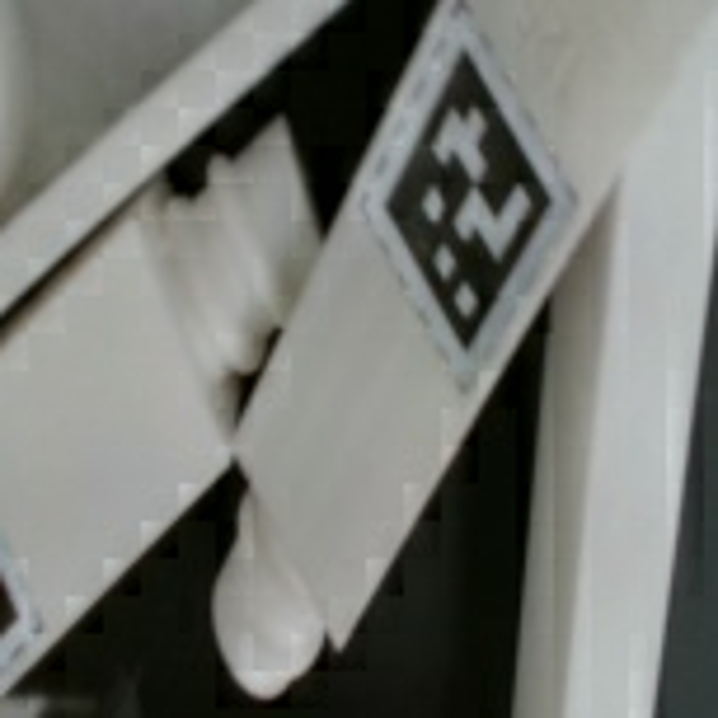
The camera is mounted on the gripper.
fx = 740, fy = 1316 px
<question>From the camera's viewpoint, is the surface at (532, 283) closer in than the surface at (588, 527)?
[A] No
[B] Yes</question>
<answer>B</answer>
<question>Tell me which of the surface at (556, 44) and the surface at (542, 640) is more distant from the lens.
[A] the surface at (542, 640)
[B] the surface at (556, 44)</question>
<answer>A</answer>
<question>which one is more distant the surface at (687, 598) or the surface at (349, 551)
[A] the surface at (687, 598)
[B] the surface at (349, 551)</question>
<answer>A</answer>
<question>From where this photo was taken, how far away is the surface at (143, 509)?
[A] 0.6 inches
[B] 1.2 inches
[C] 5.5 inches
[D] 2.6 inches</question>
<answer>C</answer>
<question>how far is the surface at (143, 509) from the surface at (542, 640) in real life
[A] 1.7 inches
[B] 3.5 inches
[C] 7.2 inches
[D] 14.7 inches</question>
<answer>B</answer>
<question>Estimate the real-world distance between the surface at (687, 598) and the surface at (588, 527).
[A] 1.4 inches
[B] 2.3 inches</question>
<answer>B</answer>
